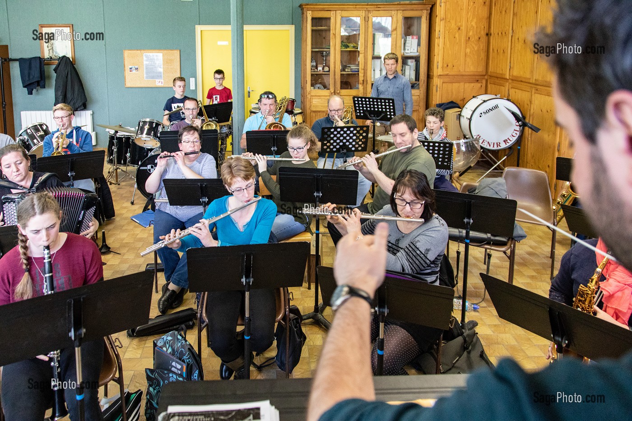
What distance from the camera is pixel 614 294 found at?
2324 mm

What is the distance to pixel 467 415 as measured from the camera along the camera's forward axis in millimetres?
688

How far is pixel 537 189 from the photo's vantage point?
4723 millimetres

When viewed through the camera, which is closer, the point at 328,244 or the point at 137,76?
the point at 328,244

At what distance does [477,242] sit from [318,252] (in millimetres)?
1193

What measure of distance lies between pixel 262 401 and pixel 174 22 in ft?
30.8

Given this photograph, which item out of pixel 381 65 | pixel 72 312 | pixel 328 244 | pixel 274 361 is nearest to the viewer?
pixel 72 312

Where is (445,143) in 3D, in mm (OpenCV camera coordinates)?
(1091, -565, 4629)

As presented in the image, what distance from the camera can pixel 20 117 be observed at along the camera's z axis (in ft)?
32.0

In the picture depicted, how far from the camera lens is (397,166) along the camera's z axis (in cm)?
441

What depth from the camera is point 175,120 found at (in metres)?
7.57

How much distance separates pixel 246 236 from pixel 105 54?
783 cm

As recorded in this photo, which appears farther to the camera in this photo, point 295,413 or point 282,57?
point 282,57

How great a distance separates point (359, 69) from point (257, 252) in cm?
734

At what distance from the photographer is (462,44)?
8.88m

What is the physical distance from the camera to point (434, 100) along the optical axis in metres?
9.05

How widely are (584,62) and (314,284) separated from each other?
372 cm

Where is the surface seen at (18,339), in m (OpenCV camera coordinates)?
(-1.10, 0.48, 2.04)

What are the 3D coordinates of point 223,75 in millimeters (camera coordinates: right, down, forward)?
(-1529, -2225, 9078)

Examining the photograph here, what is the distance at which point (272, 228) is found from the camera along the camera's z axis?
396cm

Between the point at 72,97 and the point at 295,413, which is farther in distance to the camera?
the point at 72,97

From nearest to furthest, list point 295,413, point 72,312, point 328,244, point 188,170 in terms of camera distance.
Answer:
point 295,413 → point 72,312 → point 188,170 → point 328,244

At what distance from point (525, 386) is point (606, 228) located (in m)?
0.22
